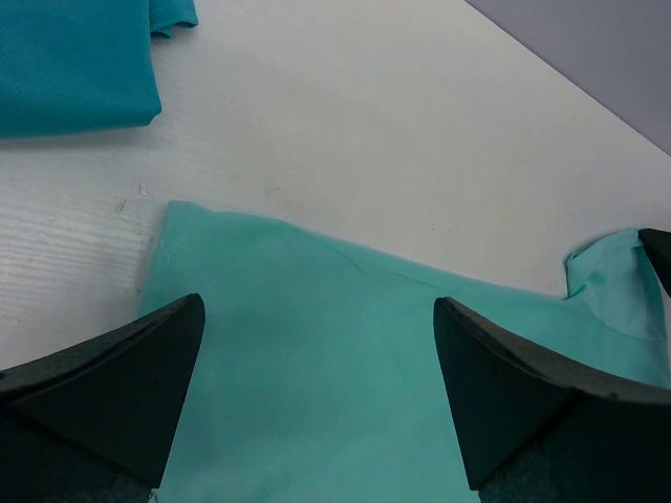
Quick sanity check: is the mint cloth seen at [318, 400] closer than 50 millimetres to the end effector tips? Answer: No
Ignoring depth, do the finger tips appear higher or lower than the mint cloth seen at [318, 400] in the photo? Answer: Higher
